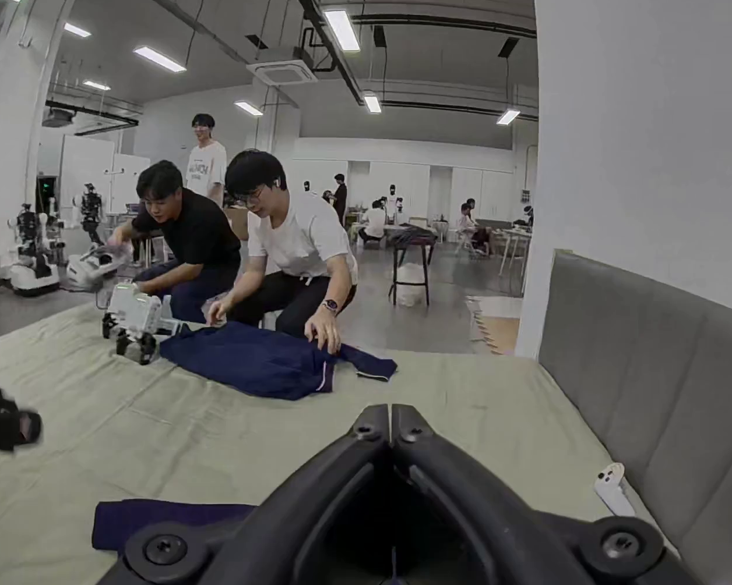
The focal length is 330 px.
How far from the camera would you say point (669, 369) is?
393 millimetres

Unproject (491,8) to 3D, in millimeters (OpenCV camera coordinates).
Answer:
(2291, -5381, 4407)

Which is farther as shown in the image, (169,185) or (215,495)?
(169,185)

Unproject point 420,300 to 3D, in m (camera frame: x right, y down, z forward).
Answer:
(0.544, 0.085, 3.292)

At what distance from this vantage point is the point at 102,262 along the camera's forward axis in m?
3.24

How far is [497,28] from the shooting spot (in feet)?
11.21

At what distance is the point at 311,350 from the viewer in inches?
37.88

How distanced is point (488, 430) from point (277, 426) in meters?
0.46

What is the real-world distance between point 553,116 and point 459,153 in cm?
726.3

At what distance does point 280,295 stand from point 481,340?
162.2 cm

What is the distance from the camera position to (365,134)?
26.076 ft

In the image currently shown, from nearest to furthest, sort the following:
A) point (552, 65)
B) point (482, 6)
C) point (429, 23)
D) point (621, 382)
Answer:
point (621, 382) → point (552, 65) → point (429, 23) → point (482, 6)

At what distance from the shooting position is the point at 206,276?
155.6 cm

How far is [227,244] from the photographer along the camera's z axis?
1.67 m

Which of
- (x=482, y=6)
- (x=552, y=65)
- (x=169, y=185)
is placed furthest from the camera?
(x=482, y=6)

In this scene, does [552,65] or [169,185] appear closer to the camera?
[552,65]

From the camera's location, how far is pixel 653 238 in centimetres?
51.8

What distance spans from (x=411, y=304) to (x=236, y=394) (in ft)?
8.52

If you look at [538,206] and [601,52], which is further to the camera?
[538,206]

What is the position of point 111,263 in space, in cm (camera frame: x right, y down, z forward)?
(-317.8, -28.7, 336.0)

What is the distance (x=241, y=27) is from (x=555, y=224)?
27.407 ft

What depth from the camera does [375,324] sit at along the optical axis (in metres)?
2.87

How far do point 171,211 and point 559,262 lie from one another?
1572 millimetres
